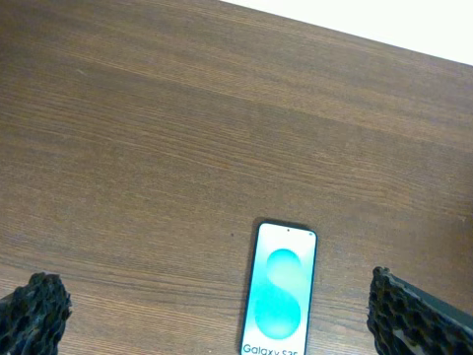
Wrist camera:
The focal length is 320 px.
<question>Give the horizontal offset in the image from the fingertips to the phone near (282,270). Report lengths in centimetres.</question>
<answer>7.4 cm right</answer>
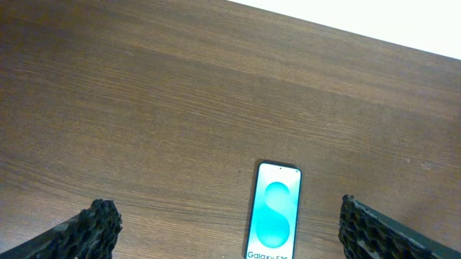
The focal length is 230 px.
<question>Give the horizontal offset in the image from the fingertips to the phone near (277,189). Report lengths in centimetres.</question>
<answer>7.8 cm right</answer>
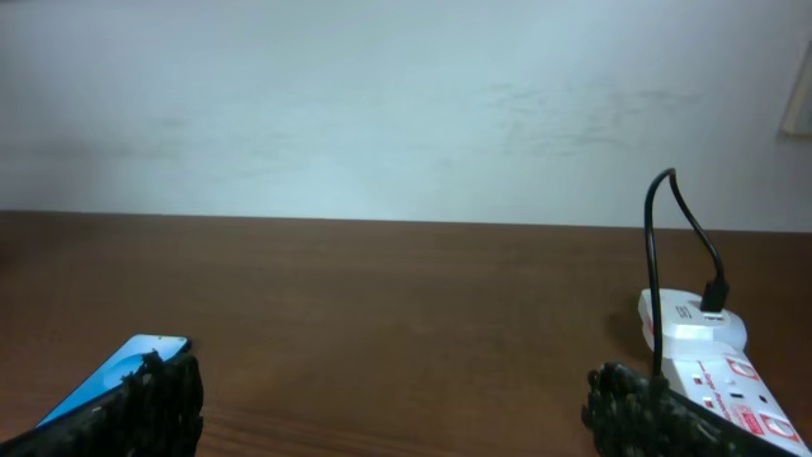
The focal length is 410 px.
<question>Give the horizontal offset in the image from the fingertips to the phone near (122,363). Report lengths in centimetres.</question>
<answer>28.9 cm left</answer>
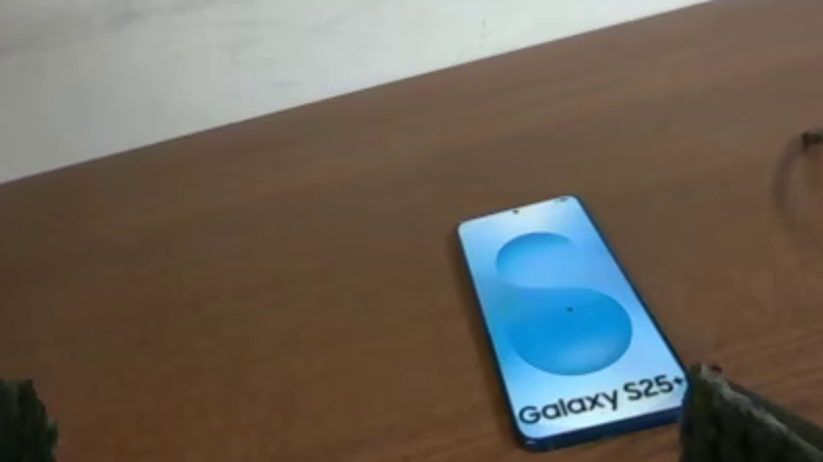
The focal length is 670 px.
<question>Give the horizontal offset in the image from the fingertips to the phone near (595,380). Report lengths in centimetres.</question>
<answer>9.7 cm right</answer>
